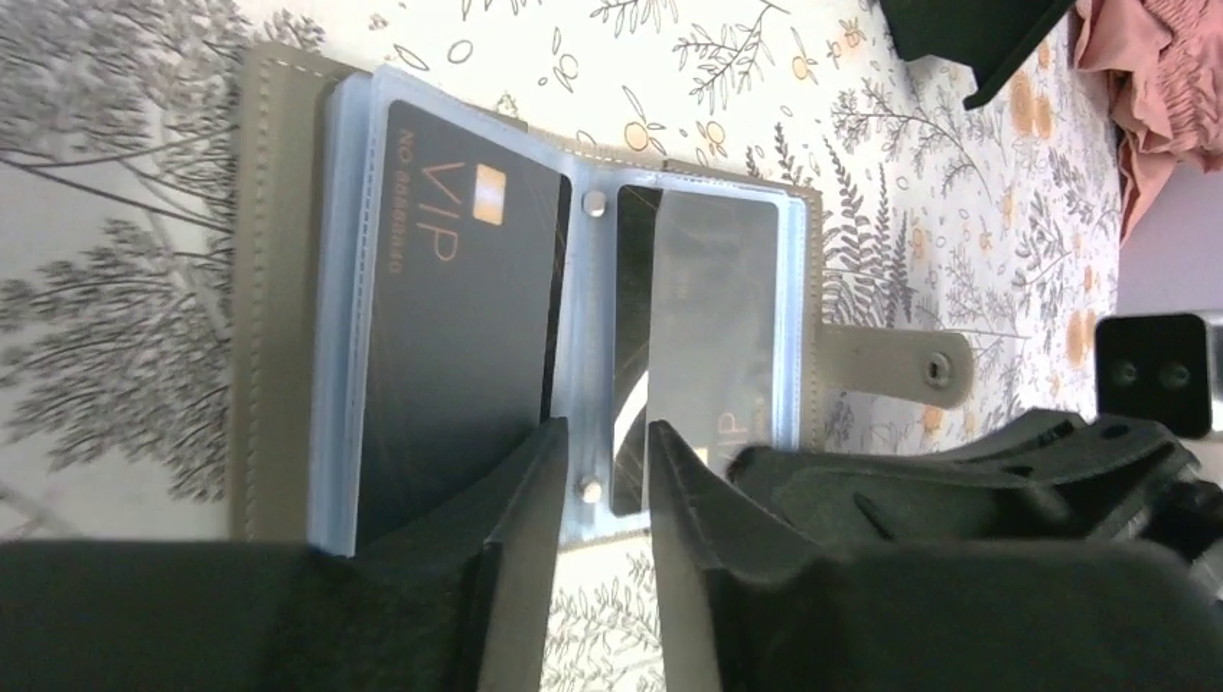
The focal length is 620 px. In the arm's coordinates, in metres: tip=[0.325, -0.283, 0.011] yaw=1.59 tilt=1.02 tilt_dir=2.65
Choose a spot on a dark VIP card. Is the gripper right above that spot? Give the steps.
Dark VIP card: pixel (473, 216)
Where the gripper would land: (581, 425)
Error right in the image: about -0.034 m
Error up in the image: about 0.047 m
Image right, in the arm's axes = (cos(yaw), sin(yaw)) = (cos(1.59), sin(1.59)) = (-0.019, 1.000)
Image up, in the arm's axes = (-sin(yaw), cos(yaw)) = (-1.000, -0.019)
Move = error right * image right + error up * image up = -0.034 * (-0.019, 1.000) + 0.047 * (-1.000, -0.019) = (-0.046, -0.035) m
New position = tip + move = (0.325, -0.283) + (-0.046, -0.035) = (0.279, -0.318) m
Length of the move = sqrt((-0.046)^2 + (-0.035)^2) = 0.058 m
Lined up (within 0.02 m)? 0.058 >= 0.02, so no
